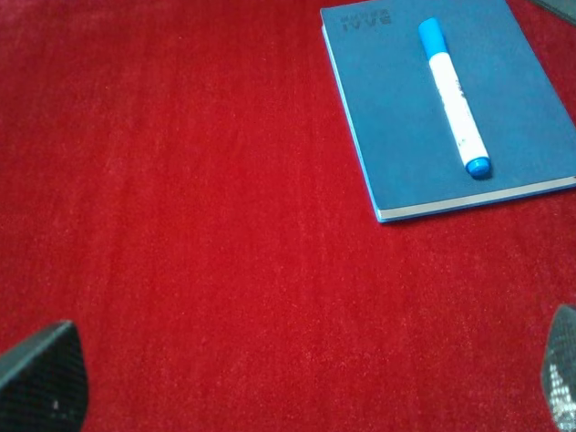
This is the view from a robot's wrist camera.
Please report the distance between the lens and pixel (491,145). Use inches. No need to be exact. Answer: approximately 16 in
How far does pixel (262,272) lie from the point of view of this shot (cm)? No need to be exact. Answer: approximately 37 cm
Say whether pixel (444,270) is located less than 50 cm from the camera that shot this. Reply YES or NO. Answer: YES
